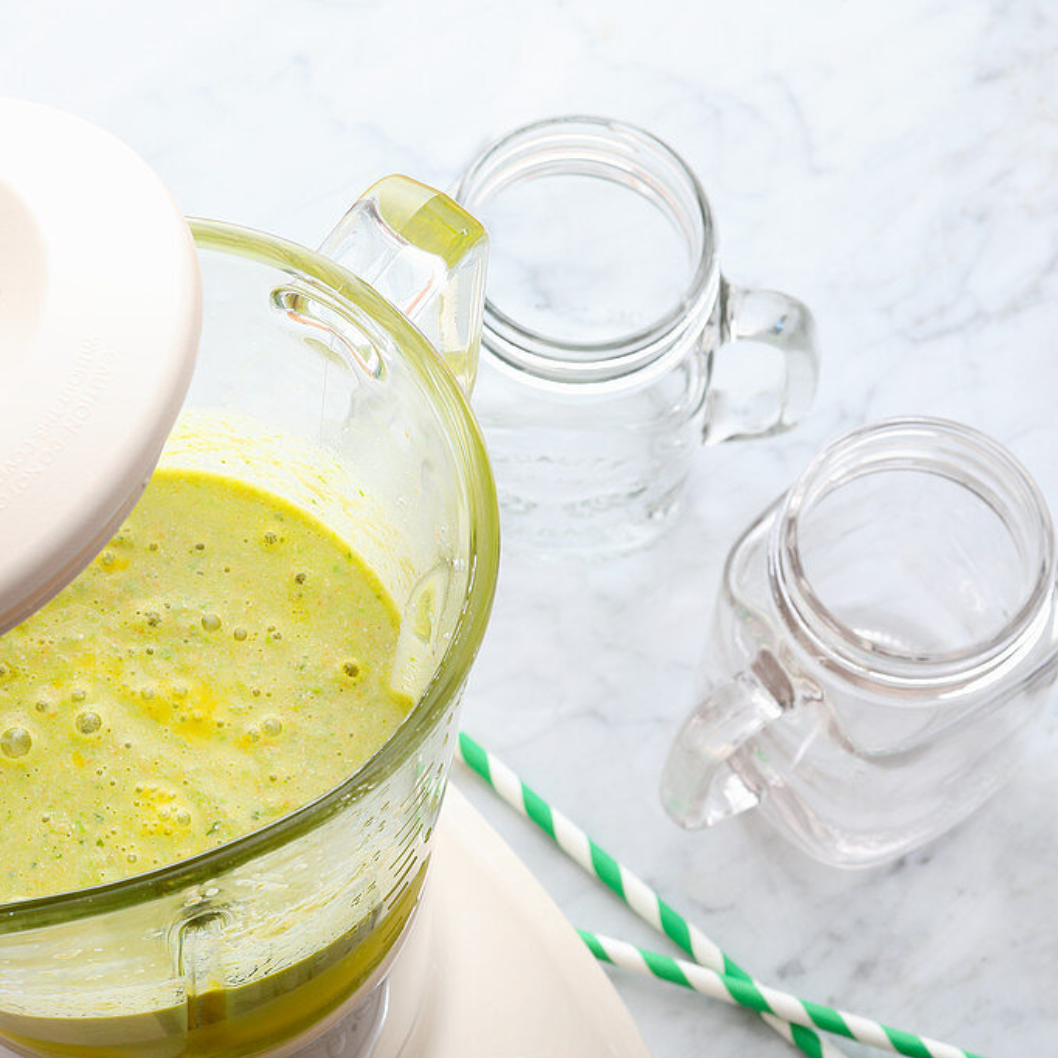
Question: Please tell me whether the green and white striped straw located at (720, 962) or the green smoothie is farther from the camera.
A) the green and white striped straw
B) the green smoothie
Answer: A

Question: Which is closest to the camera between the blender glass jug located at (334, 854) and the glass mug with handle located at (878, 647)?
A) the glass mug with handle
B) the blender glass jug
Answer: B

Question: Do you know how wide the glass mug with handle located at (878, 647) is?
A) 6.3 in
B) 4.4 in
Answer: B

